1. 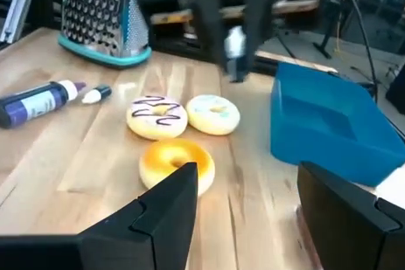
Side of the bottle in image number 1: left.
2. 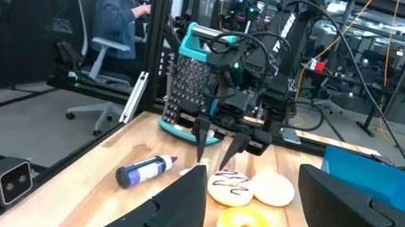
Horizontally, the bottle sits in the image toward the left.
